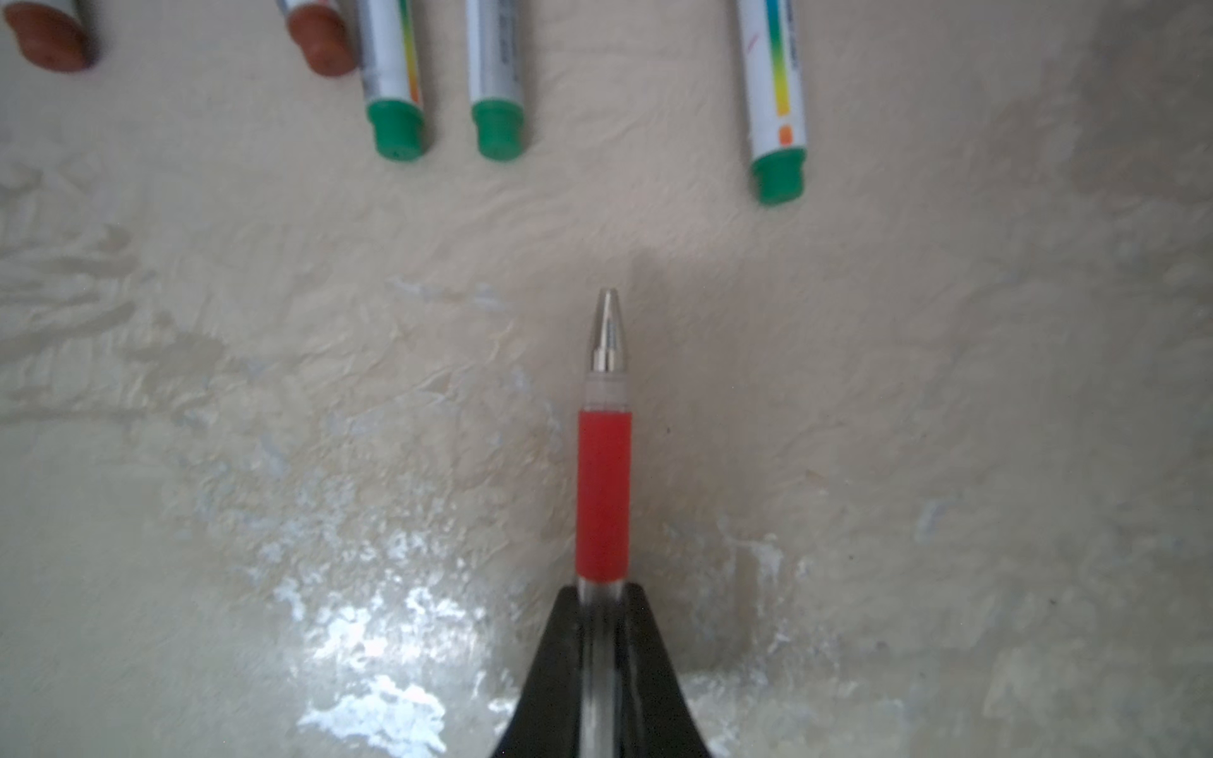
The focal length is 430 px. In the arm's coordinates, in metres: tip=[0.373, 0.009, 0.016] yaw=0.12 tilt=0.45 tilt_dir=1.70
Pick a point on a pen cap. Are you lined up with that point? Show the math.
Pen cap: pixel (494, 114)
Going straight down, the gripper lands at: (601, 618)
Error right in the picture ≈ -0.022 m
Error up in the picture ≈ 0.098 m
Picture right, in the arm's axes = (cos(yaw), sin(yaw)) = (cos(0.12), sin(0.12)) = (0.993, 0.120)
Picture up, in the arm's axes = (-sin(yaw), cos(yaw)) = (-0.120, 0.993)
Move = error right × picture right + error up × picture up = -0.022 × (0.993, 0.120) + 0.098 × (-0.120, 0.993) = (-0.034, 0.095) m
Goal = tip + move = (0.373, 0.009) + (-0.034, 0.095) = (0.339, 0.104) m
Distance to move = √((-0.034)² + 0.095²) = 0.101 m
Lined up (within 0.02 m)? 0.101 ≥ 0.02, so no
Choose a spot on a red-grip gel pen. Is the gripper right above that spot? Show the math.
Red-grip gel pen: pixel (600, 585)
Going straight down, the gripper lands at: (601, 618)
Error right in the picture ≈ -0.001 m
Error up in the picture ≈ 0.012 m
Picture right, in the arm's axes = (cos(yaw), sin(yaw)) = (cos(0.12), sin(0.12)) = (0.993, 0.120)
Picture up, in the arm's axes = (-sin(yaw), cos(yaw)) = (-0.120, 0.993)
Move = error right × picture right + error up × picture up = -0.001 × (0.993, 0.120) + 0.012 × (-0.120, 0.993) = (-0.002, 0.012) m
Goal = tip + move = (0.373, 0.009) + (-0.002, 0.012) = (0.371, 0.021) m
Distance to move = √((-0.002)² + 0.012²) = 0.012 m
Lined up (within 0.02 m)? 0.012 < 0.02, so yes
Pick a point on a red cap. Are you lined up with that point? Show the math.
Red cap: pixel (330, 51)
Going straight down, the gripper lands at: (601, 618)
Error right in the picture ≈ -0.056 m
Error up in the picture ≈ 0.112 m
Picture right, in the arm's axes = (cos(yaw), sin(yaw)) = (cos(0.12), sin(0.12)) = (0.993, 0.120)
Picture up, in the arm's axes = (-sin(yaw), cos(yaw)) = (-0.120, 0.993)
Move = error right × picture right + error up × picture up = -0.056 × (0.993, 0.120) + 0.112 × (-0.120, 0.993) = (-0.069, 0.104) m
Goal = tip + move = (0.373, 0.009) + (-0.069, 0.104) = (0.304, 0.113) m
Distance to move = √((-0.069)² + 0.104²) = 0.125 m
Lined up (within 0.02 m)? 0.125 ≥ 0.02, so no
